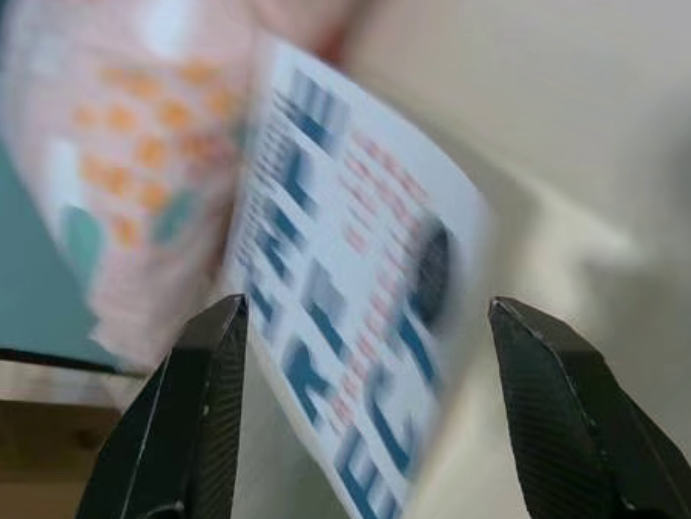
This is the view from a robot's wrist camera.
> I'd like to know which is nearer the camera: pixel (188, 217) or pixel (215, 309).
Pixel (215, 309).
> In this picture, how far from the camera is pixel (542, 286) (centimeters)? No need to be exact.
Approx. 23 cm.
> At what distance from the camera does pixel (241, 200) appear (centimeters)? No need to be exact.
Approx. 34 cm.
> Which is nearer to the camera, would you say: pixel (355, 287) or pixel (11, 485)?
Pixel (355, 287).
